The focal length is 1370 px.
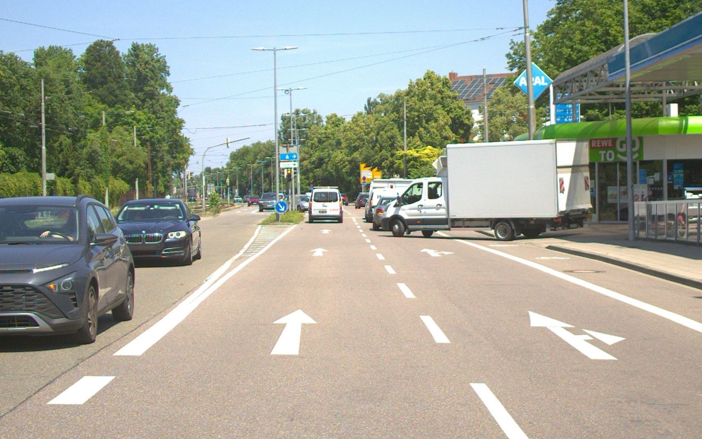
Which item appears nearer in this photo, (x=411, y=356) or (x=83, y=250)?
(x=411, y=356)

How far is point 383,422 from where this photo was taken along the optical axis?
910 cm

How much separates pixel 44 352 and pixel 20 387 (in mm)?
2497

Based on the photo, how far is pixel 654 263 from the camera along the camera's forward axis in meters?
27.3

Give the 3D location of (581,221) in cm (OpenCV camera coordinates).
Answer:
(783, 5, 4632)

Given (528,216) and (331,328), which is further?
(528,216)

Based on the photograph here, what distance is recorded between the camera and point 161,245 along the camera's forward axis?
93.1 feet

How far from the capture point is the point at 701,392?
1096 cm

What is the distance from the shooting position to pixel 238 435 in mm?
8571

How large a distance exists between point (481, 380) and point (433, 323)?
15.1 ft

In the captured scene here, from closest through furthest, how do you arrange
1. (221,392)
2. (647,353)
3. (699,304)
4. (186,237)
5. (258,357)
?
(221,392) < (258,357) < (647,353) < (699,304) < (186,237)

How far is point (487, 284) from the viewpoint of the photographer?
2257 cm

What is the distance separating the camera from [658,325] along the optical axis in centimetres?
1602

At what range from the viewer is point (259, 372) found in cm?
1143

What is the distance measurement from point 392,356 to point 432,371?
41.3 inches

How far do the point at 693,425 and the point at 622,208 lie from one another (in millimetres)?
46434

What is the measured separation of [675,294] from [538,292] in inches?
82.4

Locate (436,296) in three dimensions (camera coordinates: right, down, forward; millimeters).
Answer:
(1233, 1100, 19782)

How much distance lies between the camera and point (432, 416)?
30.5ft

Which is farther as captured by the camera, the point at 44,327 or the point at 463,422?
the point at 44,327

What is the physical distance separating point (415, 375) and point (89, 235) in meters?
5.04

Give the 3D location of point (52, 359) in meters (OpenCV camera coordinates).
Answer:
(-2.70, 1.25, 12.37)

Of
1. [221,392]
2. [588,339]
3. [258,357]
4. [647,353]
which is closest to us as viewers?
[221,392]
